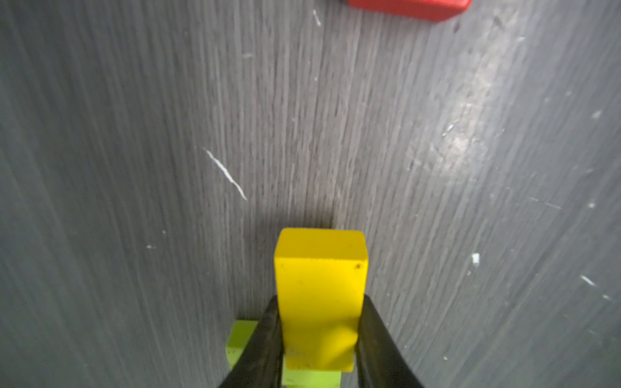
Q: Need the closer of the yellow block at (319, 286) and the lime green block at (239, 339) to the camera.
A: yellow block
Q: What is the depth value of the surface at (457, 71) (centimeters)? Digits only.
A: 7.0
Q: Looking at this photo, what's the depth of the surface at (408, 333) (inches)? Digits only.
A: 4.8
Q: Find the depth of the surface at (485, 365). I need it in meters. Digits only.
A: 0.131
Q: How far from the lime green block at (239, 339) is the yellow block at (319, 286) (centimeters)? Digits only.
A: 7.3
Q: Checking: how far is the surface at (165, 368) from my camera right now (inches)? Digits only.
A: 5.6
